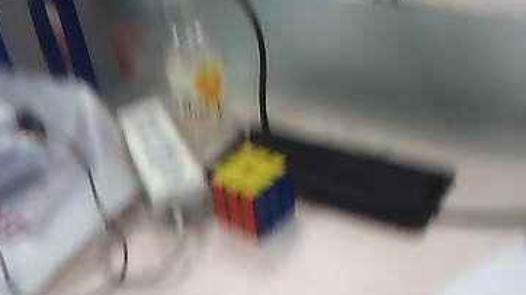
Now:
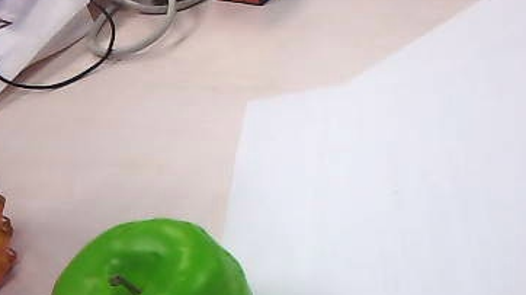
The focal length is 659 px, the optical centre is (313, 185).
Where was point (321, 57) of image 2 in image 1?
out of view
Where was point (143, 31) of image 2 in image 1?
[153, 253]
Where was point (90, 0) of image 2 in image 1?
[109, 221]
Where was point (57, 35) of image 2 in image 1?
[74, 253]
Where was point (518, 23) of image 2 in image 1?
out of view
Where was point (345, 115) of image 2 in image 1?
out of view
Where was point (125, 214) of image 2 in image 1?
out of view
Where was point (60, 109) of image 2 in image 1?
out of view
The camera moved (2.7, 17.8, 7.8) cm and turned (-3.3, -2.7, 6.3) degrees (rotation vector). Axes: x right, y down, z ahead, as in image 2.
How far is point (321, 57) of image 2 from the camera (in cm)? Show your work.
Match in image 1: out of view, so can't triangulate
Depth: about 48.2 cm
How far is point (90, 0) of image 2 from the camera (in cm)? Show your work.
Match in image 1: (109, 221)
Lens distortion: small
With the camera's turn undone = (109, 221) rotated by (3.3, 2.7, -6.3) degrees = (146, 203)
Shift in y = 203 - 0 = 203 px
Pixels from centre = 203 - 185 = 18 px
Depth = (focal length * move down - pixels from centre * move ahead) / shift = (659 * 17.8 - 18 * 7.8) / 203 = (11730.2 - 140.4) / 203 = 11589.8 / 203 = 57.1 cm
